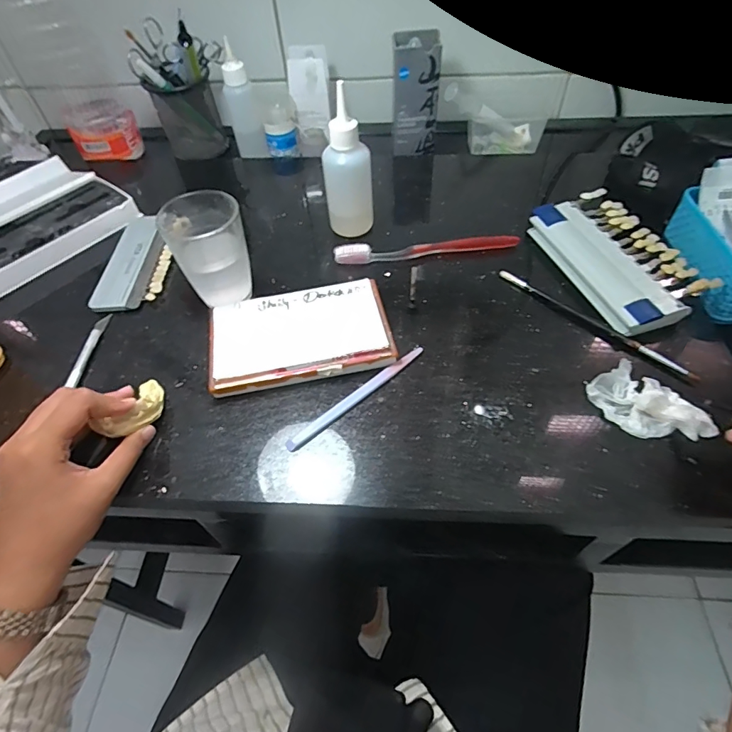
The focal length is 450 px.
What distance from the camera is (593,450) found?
33.1 centimetres

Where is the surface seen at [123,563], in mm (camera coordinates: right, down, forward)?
(-455, 371, 846)

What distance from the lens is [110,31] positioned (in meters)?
0.549

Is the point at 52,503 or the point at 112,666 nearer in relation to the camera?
the point at 52,503

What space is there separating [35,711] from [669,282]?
1.873ft

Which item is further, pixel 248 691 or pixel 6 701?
pixel 248 691

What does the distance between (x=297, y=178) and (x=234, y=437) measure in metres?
0.430

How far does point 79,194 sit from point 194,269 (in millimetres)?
263

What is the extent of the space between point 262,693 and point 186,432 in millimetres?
246

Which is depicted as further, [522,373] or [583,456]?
[522,373]

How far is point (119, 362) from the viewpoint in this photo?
0.404m

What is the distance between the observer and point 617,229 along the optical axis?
17.59 inches

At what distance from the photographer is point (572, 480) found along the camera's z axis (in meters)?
0.320

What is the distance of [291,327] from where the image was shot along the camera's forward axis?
39.4cm

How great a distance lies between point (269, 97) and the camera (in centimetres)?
57.5

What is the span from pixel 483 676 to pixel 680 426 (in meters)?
0.264

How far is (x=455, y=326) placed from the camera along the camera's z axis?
410 millimetres

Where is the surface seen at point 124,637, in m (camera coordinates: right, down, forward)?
(-0.510, 0.573, 0.954)

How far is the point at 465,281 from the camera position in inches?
17.41

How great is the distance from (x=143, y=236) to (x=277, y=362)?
253 mm

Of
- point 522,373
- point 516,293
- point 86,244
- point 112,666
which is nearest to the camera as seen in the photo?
point 522,373

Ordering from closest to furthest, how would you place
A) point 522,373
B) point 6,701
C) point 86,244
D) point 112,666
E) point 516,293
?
point 6,701 → point 522,373 → point 516,293 → point 86,244 → point 112,666

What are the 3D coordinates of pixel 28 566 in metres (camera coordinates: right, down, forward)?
(-0.206, 0.123, 0.276)
